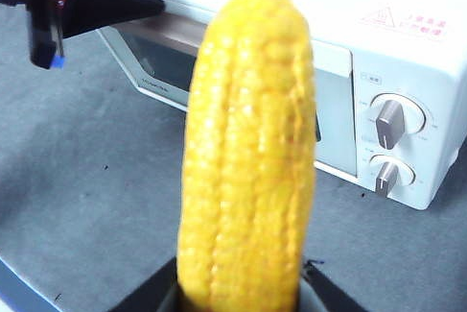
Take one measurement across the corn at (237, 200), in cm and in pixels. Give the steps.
Physical size ≈ 3.2 cm
Edge pixels: (181, 196), (311, 206)
Size in pixels = √((311 − 181)² + (206 − 196)²) = 130 px
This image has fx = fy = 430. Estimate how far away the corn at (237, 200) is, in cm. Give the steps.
Distance from the camera = focal length × physical size ÷ size in pixels = 430 × 3.2 ÷ 130 = 10.6 cm
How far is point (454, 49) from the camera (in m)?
0.240
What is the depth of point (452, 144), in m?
0.320
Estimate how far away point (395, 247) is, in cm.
40.5
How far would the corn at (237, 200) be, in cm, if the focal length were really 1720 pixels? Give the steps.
Distance from the camera = focal length × physical size ÷ size in pixels = 1720 × 3.2 ÷ 130 = 42.3 cm
